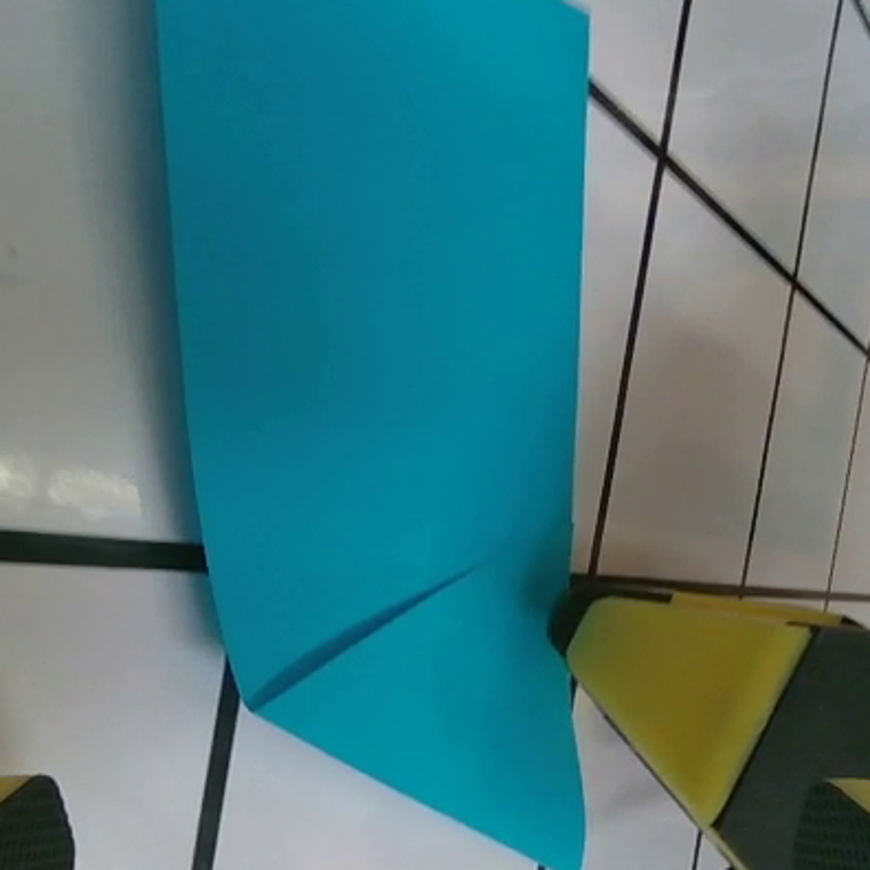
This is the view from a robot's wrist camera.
Prompt: Looking at the image, how far left or right of the fingertips is the paper seen at [381, 365]? Answer in a sentence.
Response: Lining my fingers up with the paper seen at [381, 365] takes a sideways move of 0.8 cm left.

Prompt: What's the forward offset of the paper seen at [381, 365] from the fingertips along the tool axis? Answer in a sentence.
Response: The axial distance from the jaws to the paper seen at [381, 365] is 6.4 cm.

